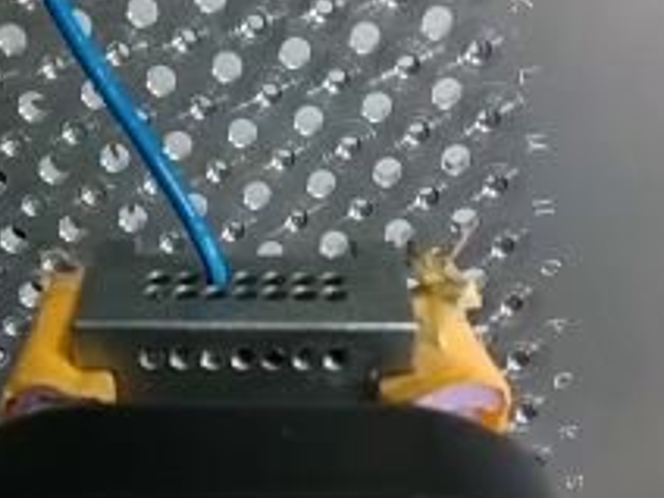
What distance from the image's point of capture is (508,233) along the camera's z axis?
29.2cm

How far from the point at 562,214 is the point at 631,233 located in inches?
0.84

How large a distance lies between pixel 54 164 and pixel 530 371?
0.17m

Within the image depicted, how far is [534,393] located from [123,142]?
15.5cm

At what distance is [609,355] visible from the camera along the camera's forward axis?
309 mm

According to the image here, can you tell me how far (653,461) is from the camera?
0.33m

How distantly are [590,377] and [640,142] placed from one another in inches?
3.10

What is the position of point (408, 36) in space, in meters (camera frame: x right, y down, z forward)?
(0.021, -0.060, 0.268)

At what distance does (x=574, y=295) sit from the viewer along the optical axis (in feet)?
0.98

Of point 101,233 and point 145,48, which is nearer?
point 145,48

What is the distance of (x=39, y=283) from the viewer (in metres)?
0.30

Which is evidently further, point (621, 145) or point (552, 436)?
point (552, 436)

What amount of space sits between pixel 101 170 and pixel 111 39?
4.1cm

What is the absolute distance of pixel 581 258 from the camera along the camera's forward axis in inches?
11.62

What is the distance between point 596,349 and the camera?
30.8 centimetres

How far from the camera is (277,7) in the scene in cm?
26.5

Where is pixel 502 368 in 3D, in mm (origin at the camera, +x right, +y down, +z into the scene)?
(55, 39, 312)

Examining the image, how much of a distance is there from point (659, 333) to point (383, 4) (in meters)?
0.14

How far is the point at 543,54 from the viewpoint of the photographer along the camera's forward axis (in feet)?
0.89

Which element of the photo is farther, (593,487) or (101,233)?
(593,487)

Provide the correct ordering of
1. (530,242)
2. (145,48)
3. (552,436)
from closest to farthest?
(145,48)
(530,242)
(552,436)

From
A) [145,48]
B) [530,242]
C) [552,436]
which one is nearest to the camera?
[145,48]

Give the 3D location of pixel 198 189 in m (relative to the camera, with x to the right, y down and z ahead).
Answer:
(-0.041, -0.018, 0.287)
